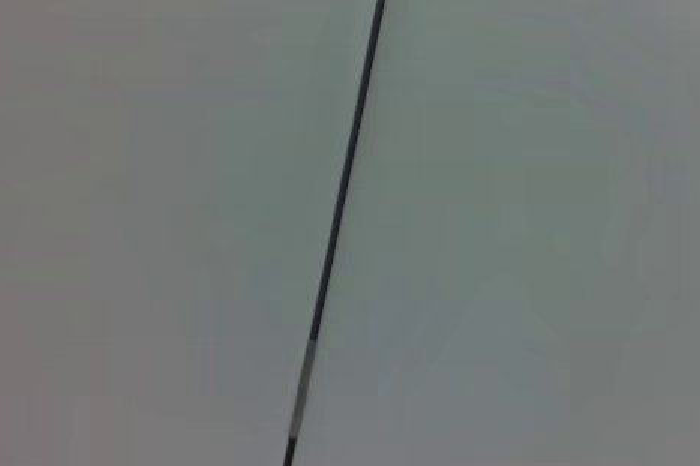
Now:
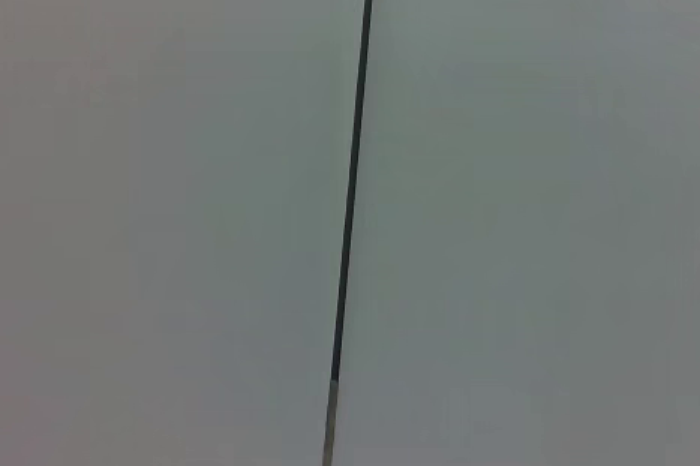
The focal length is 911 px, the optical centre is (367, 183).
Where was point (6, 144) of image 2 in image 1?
out of view
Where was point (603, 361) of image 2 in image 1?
[606, 350]
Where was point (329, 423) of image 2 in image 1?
[300, 385]
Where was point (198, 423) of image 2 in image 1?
[157, 370]
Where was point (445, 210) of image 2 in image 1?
[454, 167]
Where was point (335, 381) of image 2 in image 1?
[312, 340]
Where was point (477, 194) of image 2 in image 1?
[491, 153]
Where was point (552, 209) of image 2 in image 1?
[570, 178]
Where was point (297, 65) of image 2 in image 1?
out of view
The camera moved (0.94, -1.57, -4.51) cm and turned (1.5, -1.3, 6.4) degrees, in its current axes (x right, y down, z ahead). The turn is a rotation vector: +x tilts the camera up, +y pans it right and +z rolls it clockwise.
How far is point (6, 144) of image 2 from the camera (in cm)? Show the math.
Same point in image 1: out of view, so can't triangulate
Depth by eye ≈ 46.5 cm
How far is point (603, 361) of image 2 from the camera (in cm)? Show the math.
Same point in image 1: (606, 350)
Lens distortion: small
Without the rotation = (606, 350) rotated by (-1.5, 1.3, -6.4) degrees = (648, 347)
Shift in x = 648 − 603 = 45 px
Pixels from centre = 648 − 367 = 281 px
Depth = (focal length × move right − pixels from centre × move ahead) / shift = (911 × 0.94 − 281 × (-4.51)) / 45 = (856.34 − (-1267.31)) / 45 = 2123.65 / 45 = 47.2 cm
